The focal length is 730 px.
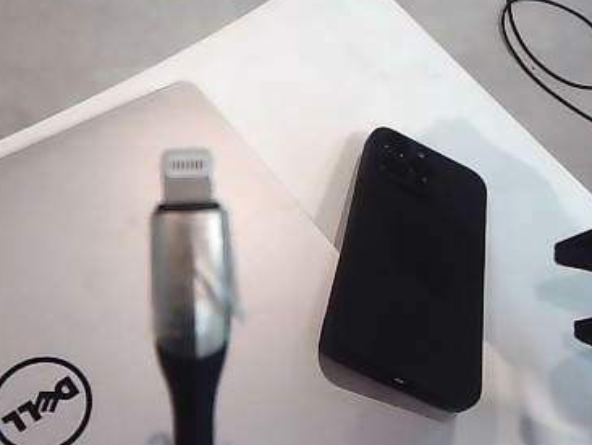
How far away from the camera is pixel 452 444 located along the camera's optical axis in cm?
37.1

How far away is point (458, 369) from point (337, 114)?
179mm

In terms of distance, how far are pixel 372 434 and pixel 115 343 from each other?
0.402 feet

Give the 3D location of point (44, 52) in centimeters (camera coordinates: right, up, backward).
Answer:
(-44.2, 29.9, -126.2)

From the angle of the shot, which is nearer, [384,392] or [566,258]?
[566,258]

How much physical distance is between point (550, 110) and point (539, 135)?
0.276 ft

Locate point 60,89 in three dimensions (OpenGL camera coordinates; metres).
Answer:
(-0.404, 0.228, -1.234)

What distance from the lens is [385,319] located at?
14.18 inches

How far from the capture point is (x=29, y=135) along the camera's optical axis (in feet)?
1.23

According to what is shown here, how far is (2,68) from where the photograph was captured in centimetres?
122.0

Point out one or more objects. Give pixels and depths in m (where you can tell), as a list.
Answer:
- charging cable (194, 280)
- phone (406, 271): 0.385 m
- table (377, 39): 0.508 m

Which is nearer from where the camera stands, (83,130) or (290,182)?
(83,130)

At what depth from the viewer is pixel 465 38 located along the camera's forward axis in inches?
63.95

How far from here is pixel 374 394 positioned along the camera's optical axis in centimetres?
35.0

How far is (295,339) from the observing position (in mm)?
352

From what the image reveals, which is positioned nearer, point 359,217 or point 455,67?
point 359,217

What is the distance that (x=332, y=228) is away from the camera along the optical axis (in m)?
0.41

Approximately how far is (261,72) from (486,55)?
4.149 feet
